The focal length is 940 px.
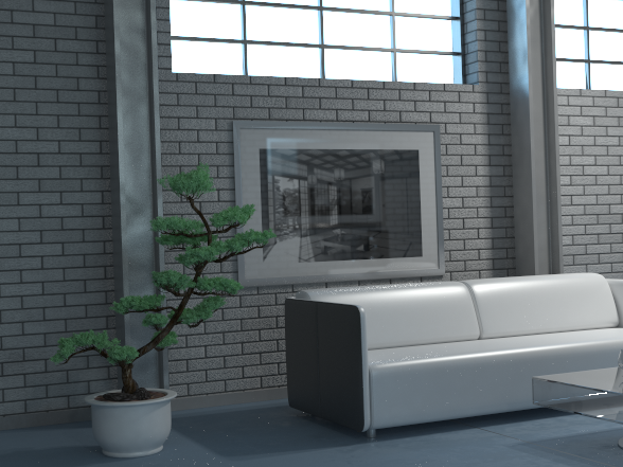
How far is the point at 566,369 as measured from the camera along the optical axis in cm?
503

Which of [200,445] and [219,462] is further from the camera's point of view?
[200,445]

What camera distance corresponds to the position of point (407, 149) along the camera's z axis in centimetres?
623

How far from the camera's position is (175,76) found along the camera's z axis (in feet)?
18.2

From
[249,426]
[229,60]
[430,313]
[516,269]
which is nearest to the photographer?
[249,426]

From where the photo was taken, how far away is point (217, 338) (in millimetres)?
5640

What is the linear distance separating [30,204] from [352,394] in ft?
6.83

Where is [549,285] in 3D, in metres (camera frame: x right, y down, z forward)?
(1.45, 0.32, 5.81)

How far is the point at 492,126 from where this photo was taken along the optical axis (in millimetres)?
6557

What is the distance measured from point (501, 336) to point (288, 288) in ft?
4.32

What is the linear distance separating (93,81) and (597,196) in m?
3.75

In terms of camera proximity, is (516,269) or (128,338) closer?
(128,338)

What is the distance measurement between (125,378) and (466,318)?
2063mm

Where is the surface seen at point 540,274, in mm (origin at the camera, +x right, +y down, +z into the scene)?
(1556, 281, 6446)

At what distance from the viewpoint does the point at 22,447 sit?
4.62 m

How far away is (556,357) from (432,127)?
1955mm

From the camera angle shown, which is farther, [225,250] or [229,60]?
[229,60]

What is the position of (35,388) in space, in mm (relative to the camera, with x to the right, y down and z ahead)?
(-1533, 859, 5158)

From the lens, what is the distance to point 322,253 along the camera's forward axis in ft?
19.5

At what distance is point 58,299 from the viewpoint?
5224 millimetres

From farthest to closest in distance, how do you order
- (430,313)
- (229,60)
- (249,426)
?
(229,60) > (430,313) > (249,426)

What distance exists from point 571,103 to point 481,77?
798 millimetres

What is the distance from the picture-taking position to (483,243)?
6506 mm
